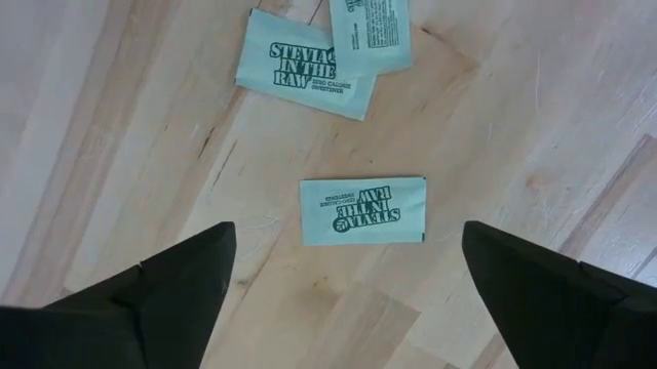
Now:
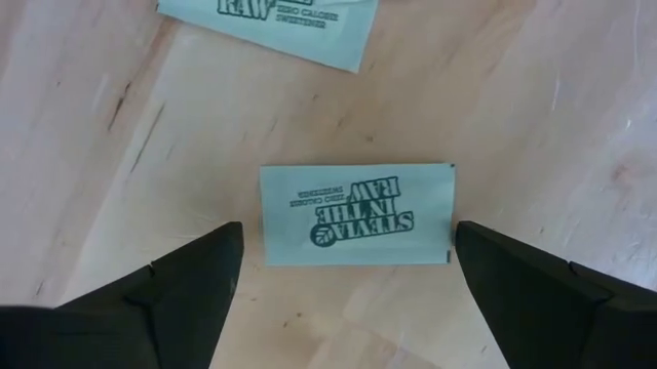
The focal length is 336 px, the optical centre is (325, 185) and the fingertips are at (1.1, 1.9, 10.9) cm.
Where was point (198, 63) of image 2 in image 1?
[260, 115]
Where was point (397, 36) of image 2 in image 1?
[389, 97]
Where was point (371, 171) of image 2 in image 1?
[372, 183]
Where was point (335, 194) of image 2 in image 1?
[349, 197]
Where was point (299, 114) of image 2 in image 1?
[326, 146]
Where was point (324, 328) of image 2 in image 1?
[342, 286]
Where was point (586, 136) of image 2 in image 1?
[509, 159]
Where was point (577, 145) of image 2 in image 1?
[503, 164]
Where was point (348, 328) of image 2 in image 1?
[357, 286]
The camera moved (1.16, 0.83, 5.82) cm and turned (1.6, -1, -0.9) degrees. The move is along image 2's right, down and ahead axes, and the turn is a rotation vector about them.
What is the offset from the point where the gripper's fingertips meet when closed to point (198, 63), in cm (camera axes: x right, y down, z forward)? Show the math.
Same point in image 1: (260, 115)
Lens distortion: small
With the camera's turn undone = (260, 115) rotated by (-1.6, 1, 0.9) degrees = (267, 124)
Disparity in x = 267 − 198 = 69 px
Pixels from centre = 267 − 325 = -58 px
Depth = (focal length × move right − pixels from centre × move ahead) / disparity = (336 × 1.16 − (-58) × 5.82) / 69 = (389.76 − (-337.56)) / 69 = 727.32 / 69 = 10.5 cm
Right of the camera = (x − centre x) × depth / focal length = (198 − 325) × 10.5 / 336 = -4.0 cm
Down from the camera = (y − centre y) × depth / focal length = (63 − 185) × 10.5 / 336 = -3.8 cm
From the fingertips = (right, down, depth) − fingertips = (-4.0, -3.8, 10.5) − (1.1, 1.9, 10.9) = (-5.1, -5.7, -0.4) cm
Between the fingers? no
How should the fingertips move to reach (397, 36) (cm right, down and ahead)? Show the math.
Same point in image 1: (389, 97)
Lens distortion: small
With the camera's turn undone = (389, 97) rotated by (-1.6, 1, 0.9) degrees = (396, 108)
Disparity in y = 108 − 36 = 72 px
Pixels from centre = 108 − 185 = -77 px
Depth = (focal length × move down − pixels from centre × move ahead) / disparity = (336 × 0.83 − (-77) × 5.82) / 72 = (278.88 − (-448.14)) / 72 = 727.02 / 72 = 10.1 cm
Right of the camera = (x − centre x) × depth / focal length = (397 − 325) × 10.1 / 336 = 2.2 cm
Down from the camera = (y − centre y) × depth / focal length = (36 − 185) × 10.1 / 336 = -4.5 cm
From the fingertips = (right, down, depth) − fingertips = (2.2, -4.5, 10.1) − (1.1, 1.9, 10.9) = (1.1, -6.4, -0.8) cm
Between the fingers? no
